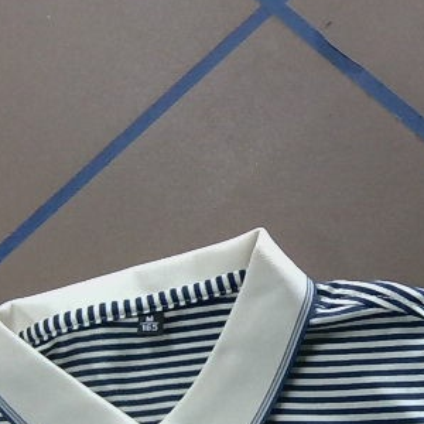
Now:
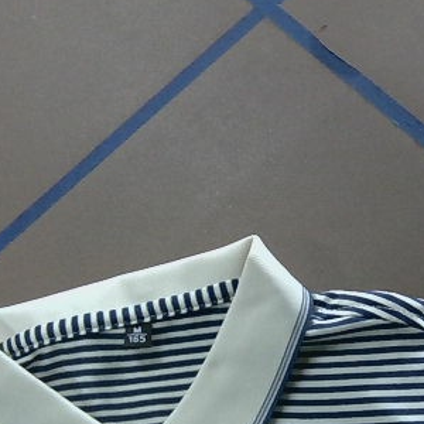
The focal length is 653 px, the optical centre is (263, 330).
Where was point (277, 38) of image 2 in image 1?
[283, 36]
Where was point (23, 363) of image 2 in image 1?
[42, 351]
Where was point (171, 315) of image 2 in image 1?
[182, 305]
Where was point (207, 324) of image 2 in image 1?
[215, 313]
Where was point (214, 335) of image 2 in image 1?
[222, 324]
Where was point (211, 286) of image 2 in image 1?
[219, 276]
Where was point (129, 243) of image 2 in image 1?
[141, 236]
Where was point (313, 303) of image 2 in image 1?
[316, 292]
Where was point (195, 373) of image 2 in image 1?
[205, 360]
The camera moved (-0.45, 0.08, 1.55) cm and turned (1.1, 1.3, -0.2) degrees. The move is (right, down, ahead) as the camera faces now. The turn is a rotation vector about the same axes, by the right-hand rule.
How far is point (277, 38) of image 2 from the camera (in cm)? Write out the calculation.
Match in image 1: (283, 36)
Lens distortion: small
Without the rotation = (283, 36) rotated by (-1.1, -1.3, 0.2) degrees = (269, 51)
Disparity in y = 51 - 38 = 13 px
Pixels from centre = 51 - 330 = -279 px
Depth = (focal length * move down - pixels from centre * move ahead) / disparity = (653 * 0.08 - (-279) * 1.55) / 13 = (52.24 - (-432.45)) / 13 = 484.69 / 13 = 37.3 cm
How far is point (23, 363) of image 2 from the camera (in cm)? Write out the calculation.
Match in image 1: (42, 351)
Lens distortion: small
Without the rotation = (42, 351) rotated by (-1.1, -1.3, 0.2) degrees = (25, 363)
Disparity in x = 25 - 23 = 2 px, too small to triangulate
Depth by eye ≈ 33.5 cm
